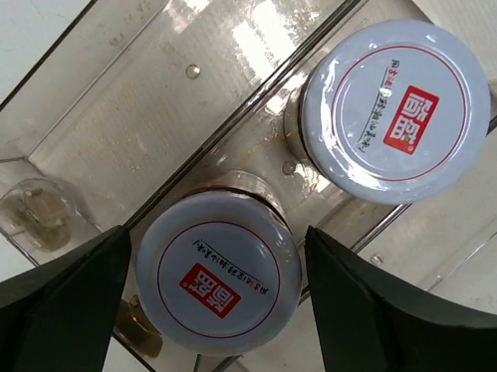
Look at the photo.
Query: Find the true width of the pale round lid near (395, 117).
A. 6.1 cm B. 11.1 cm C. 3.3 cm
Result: A. 6.1 cm
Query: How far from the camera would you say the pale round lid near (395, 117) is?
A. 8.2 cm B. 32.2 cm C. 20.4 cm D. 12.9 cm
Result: D. 12.9 cm
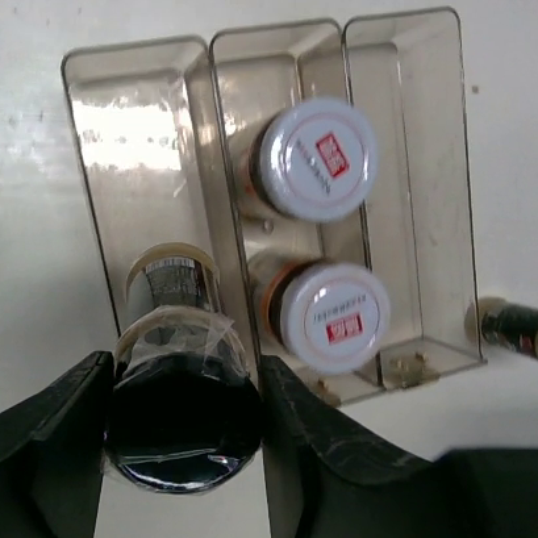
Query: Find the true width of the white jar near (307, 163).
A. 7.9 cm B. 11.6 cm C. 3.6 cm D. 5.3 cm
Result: A. 7.9 cm
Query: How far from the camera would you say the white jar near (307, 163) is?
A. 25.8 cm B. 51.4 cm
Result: A. 25.8 cm
